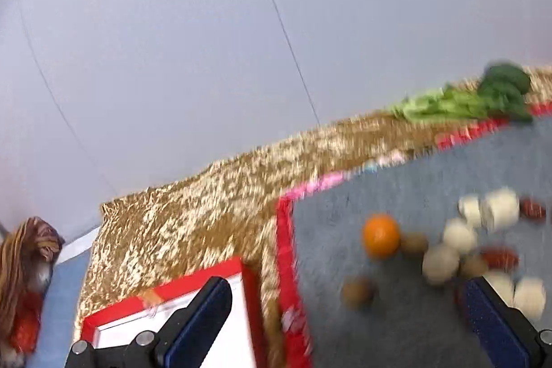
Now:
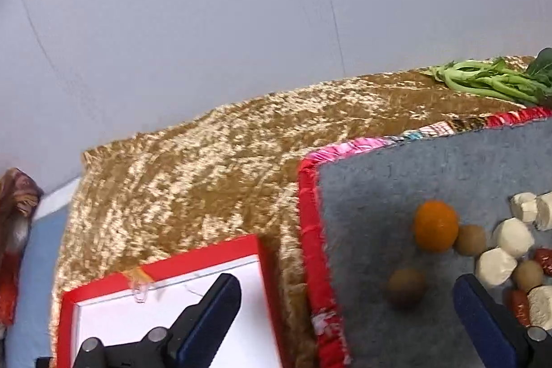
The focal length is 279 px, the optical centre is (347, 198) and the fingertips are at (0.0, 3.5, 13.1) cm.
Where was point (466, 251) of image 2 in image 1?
[414, 256]
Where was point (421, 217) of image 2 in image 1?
[368, 232]
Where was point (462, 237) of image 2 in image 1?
[408, 244]
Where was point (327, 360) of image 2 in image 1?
[292, 352]
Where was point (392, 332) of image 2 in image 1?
[347, 326]
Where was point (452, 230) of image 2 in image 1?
[393, 238]
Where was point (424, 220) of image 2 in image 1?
[371, 234]
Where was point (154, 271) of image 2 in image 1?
[163, 292]
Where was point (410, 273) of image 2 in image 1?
[363, 277]
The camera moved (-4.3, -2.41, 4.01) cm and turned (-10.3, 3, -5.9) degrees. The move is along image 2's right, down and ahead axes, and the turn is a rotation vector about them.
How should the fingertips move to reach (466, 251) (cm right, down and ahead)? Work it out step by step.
Same point in image 1: (414, 256)
Lens distortion: too large to triangulate
Estimated depth ≈ 16.1 cm
Right of the camera ≈ 7.4 cm
Down from the camera ≈ 3.3 cm
From the fingertips = (right, down, depth) − fingertips = (7.4, 3.3, 16.1) − (0.0, 3.5, 13.1) = (7.4, -0.2, 3.0) cm
If I closed now, would that point be between the fingertips? no
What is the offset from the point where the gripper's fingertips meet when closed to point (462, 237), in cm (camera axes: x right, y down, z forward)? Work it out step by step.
Same point in image 1: (408, 244)
Lens distortion: too large to triangulate
Estimated depth ≈ 16.3 cm
Right of the camera ≈ 7.2 cm
Down from the camera ≈ 2.4 cm
From the fingertips = (right, down, depth) − fingertips = (7.2, 2.4, 16.3) − (0.0, 3.5, 13.1) = (7.2, -1.1, 3.2) cm
If I closed now, would that point be between the fingertips? no
